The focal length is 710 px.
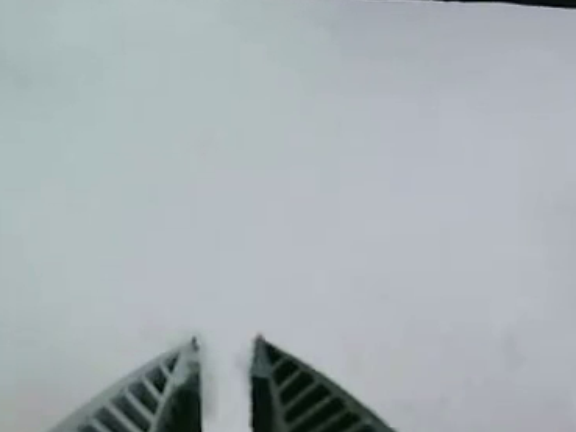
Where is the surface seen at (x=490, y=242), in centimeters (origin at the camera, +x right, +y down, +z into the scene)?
(8.6, 1.1, 31.2)

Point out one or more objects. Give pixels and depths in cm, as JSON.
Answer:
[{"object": "bare white table", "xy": [208, 134], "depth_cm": 37.1}]

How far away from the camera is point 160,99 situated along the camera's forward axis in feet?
1.29

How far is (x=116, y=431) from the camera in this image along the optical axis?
0.11 meters

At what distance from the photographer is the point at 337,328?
0.954ft

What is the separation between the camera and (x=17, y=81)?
1.364 feet

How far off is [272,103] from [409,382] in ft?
0.57

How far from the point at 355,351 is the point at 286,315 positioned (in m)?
0.03

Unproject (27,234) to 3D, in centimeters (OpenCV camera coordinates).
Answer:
(-12.7, 0.9, 33.8)

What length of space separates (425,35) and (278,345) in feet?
0.69

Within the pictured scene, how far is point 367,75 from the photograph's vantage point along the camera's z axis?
1.274 ft

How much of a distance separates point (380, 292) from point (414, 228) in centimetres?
3.7

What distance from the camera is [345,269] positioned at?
1.014 feet

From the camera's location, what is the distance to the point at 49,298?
1.022 feet

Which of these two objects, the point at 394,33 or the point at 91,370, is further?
the point at 394,33

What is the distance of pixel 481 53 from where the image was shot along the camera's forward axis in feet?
1.28

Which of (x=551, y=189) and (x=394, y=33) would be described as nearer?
(x=551, y=189)

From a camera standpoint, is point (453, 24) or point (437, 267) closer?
point (437, 267)
